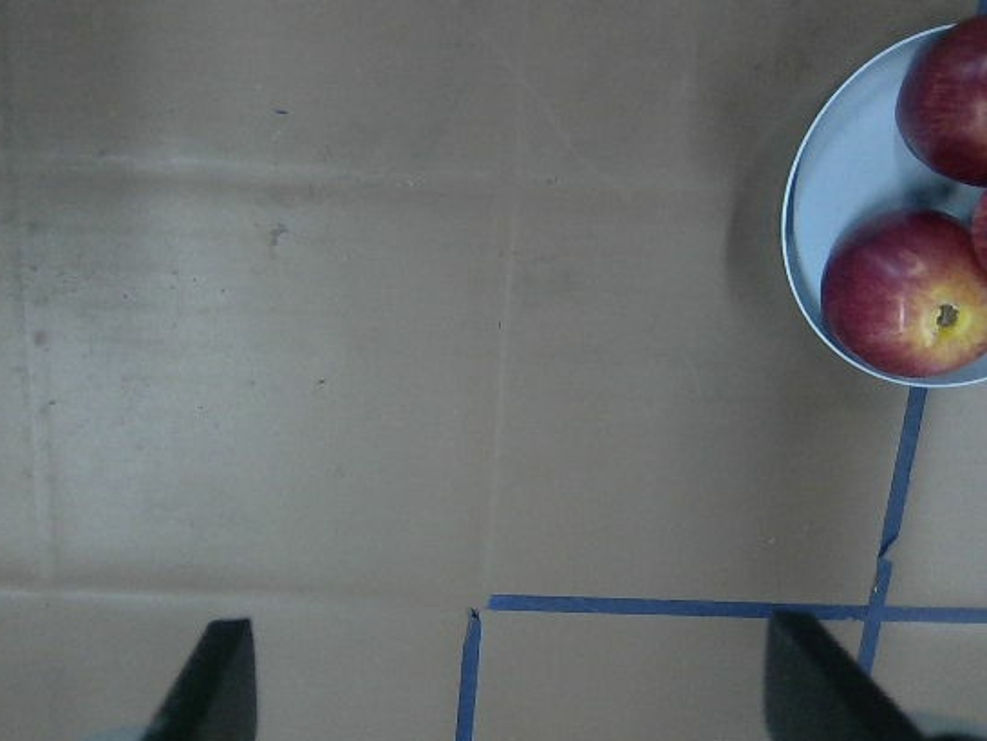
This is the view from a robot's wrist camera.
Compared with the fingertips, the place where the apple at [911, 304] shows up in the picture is higher.
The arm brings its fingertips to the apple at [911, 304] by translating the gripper 201 mm to the right, 48 mm up and 233 mm forward.
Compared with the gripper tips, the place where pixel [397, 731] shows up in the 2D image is lower.
